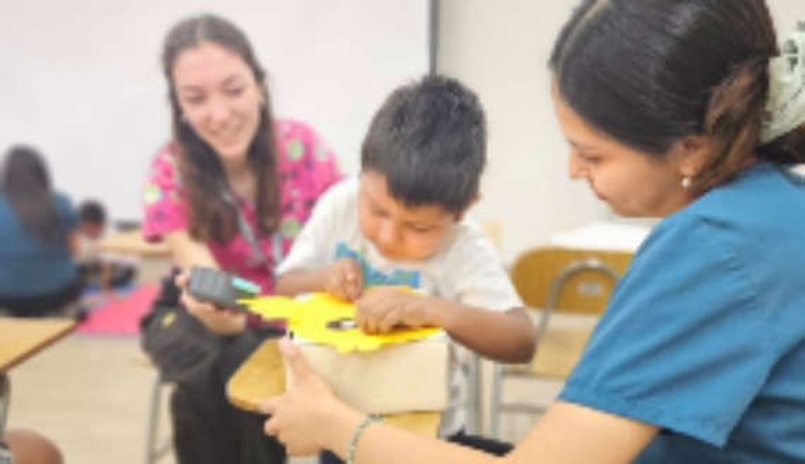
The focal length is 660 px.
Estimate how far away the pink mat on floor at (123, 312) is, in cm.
286.9
